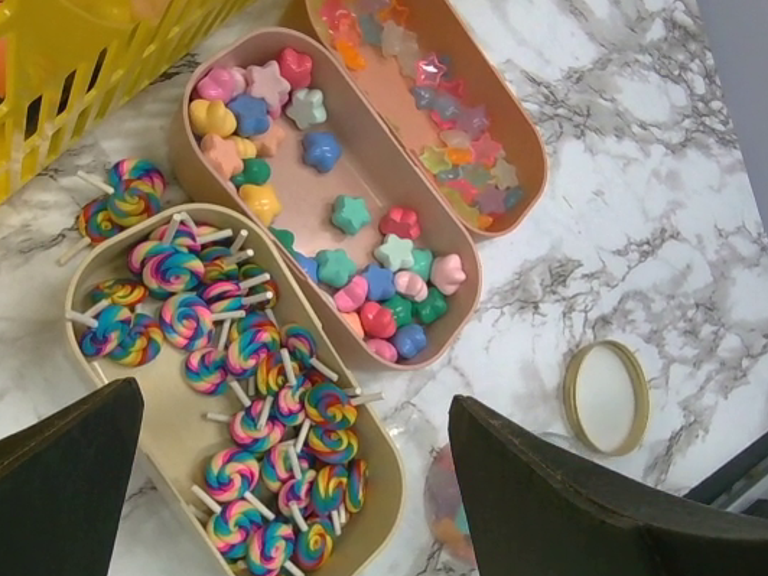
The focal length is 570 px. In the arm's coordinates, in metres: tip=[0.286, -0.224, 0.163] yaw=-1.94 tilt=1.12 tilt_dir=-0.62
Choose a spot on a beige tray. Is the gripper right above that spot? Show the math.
Beige tray: pixel (181, 441)
Where the gripper would land: (167, 427)
Offset right in the picture ≈ 0.007 m
Offset up in the picture ≈ -0.006 m
Picture right, in the arm's axes = (cos(yaw), sin(yaw)) = (cos(-1.94), sin(-1.94)) = (-0.361, -0.933)
Picture up, in the arm's axes = (-sin(yaw), cos(yaw)) = (0.933, -0.361)
Move = offset right × picture right + offset up × picture up = 0.007 × (-0.361, -0.933) + (-0.006) × (0.933, -0.361) = (-0.008, -0.004) m
Goal = tip + move = (0.286, -0.224) + (-0.008, -0.004) = (0.278, -0.228) m
Distance to move = √((-0.008)² + (-0.004)²) = 0.009 m
Lined up (within 0.02 m)? 0.009 < 0.02, so yes
